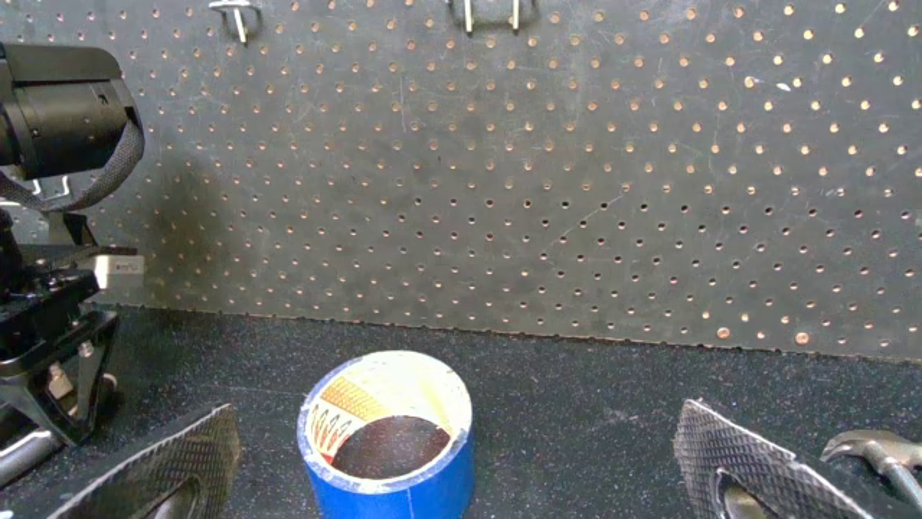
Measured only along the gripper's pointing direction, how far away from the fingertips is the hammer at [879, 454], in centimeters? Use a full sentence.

Along the gripper's pointing direction, the hammer at [879, 454] lies ahead of the fingertips by 9.5 cm.

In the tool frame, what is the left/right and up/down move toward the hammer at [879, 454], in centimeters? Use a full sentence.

The sideways and vertical offset from the gripper's axis to the hammer at [879, 454] is 21.2 cm to the right and 12.5 cm down.

